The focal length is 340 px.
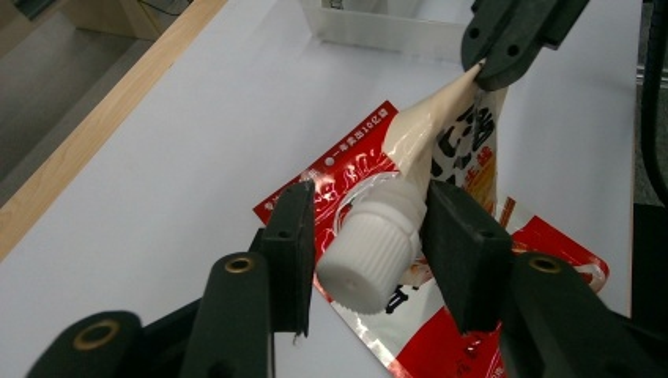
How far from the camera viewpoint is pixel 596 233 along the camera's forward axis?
0.249m

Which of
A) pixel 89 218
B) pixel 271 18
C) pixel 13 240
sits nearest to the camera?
pixel 89 218

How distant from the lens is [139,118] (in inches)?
15.41

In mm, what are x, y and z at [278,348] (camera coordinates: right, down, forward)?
(-41, 115, 246)

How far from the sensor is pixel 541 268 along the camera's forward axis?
67 millimetres

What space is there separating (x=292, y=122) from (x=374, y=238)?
0.276 meters

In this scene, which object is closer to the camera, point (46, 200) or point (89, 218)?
point (89, 218)

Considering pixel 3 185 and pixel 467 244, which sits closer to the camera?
pixel 467 244

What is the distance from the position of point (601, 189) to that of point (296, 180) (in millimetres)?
244

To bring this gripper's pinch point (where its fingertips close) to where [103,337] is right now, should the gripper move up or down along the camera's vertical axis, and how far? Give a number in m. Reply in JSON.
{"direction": "down", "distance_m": 0.016}

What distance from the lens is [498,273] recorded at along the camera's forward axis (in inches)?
2.79

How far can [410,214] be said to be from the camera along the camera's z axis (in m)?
0.091

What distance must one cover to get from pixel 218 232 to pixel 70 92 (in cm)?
160.2

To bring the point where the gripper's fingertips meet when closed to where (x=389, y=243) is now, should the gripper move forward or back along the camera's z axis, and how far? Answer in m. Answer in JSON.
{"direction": "back", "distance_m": 0.019}

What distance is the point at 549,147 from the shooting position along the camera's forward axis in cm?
29.0

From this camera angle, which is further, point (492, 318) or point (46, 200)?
point (46, 200)

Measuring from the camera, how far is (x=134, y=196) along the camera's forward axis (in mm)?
337

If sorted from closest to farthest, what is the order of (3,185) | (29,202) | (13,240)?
(13,240)
(29,202)
(3,185)

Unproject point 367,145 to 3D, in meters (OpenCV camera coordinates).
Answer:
(0.030, -0.039, 0.306)

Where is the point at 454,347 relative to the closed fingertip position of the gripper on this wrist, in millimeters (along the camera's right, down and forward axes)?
(65, 91, 97)

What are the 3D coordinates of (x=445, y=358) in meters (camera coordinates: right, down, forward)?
(0.068, 0.105, 0.210)

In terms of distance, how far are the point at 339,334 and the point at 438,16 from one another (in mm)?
362

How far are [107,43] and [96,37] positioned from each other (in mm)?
105

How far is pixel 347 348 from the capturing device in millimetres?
239

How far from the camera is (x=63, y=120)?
1.360m

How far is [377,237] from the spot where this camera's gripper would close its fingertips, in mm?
20

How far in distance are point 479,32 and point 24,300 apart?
1.309ft
